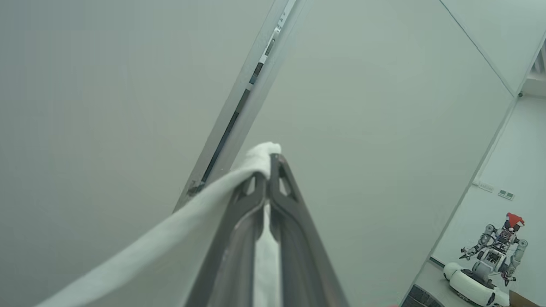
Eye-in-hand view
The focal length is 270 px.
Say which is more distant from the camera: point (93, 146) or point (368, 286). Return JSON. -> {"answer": "point (368, 286)"}
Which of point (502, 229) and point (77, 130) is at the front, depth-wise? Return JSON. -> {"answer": "point (77, 130)"}
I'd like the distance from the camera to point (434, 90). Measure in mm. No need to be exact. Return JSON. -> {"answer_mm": 872}
